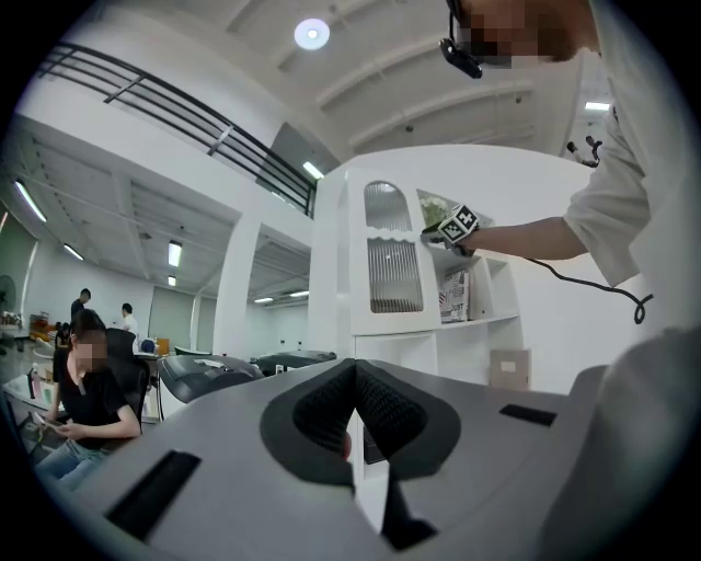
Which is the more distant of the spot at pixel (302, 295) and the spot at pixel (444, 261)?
The spot at pixel (302, 295).
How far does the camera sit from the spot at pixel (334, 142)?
3.47 m.
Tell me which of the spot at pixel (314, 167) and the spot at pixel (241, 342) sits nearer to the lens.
The spot at pixel (241, 342).
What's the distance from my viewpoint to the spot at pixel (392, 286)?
0.51 m.
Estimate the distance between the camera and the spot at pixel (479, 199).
1.12 m.
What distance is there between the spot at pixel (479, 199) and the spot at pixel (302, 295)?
4.93 m.
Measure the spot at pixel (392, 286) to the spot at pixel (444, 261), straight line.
0.43 m.
